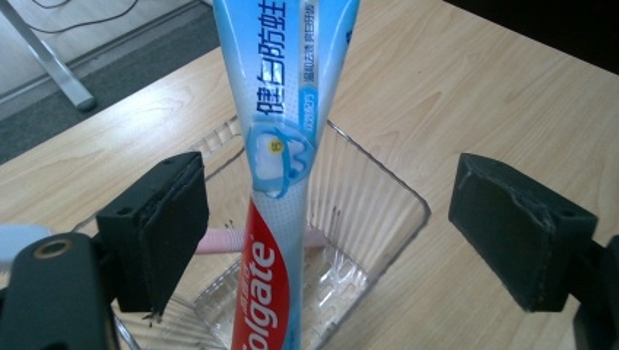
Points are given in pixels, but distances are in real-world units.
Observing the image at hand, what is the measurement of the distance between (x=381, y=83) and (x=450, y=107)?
0.230 feet

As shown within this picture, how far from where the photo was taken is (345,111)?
0.300 meters

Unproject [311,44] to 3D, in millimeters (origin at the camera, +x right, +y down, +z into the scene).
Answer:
(1, -49, 118)

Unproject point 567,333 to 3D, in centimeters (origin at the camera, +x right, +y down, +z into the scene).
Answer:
(16.2, 9.9, 19.7)

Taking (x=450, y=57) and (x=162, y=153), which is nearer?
(x=162, y=153)

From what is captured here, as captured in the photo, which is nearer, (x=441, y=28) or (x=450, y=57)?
(x=450, y=57)

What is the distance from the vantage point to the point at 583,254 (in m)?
0.067

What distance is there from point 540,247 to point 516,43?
0.379 meters

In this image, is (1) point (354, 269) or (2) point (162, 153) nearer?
(1) point (354, 269)

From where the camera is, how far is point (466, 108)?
302 millimetres

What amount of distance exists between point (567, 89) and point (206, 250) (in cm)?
36.9

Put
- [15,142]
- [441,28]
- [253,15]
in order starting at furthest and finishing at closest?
[15,142] > [441,28] > [253,15]

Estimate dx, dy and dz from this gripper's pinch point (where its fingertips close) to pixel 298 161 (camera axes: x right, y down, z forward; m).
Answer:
(-0.014, -0.007, 0.008)

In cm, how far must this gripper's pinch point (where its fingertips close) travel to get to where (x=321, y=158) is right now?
5.7

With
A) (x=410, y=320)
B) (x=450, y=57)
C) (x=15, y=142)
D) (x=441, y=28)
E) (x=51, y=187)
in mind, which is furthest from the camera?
(x=15, y=142)

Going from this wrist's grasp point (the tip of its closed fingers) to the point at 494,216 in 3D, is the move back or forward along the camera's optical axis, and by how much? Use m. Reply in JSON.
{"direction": "back", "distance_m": 0.029}

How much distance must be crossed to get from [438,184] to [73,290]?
249 mm

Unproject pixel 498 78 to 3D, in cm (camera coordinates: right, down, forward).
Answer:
(19.5, -10.1, 32.5)

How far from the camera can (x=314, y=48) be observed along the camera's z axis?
0.390ft

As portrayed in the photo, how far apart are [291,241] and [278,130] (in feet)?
0.146

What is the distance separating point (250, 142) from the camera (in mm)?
117

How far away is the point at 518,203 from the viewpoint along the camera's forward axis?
75mm

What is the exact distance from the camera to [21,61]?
127.6 centimetres

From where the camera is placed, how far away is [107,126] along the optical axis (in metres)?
0.293

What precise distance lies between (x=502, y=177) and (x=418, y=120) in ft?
0.729

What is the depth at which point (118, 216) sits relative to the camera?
65 millimetres

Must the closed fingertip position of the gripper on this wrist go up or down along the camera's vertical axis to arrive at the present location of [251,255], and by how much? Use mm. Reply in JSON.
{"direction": "down", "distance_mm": 31}
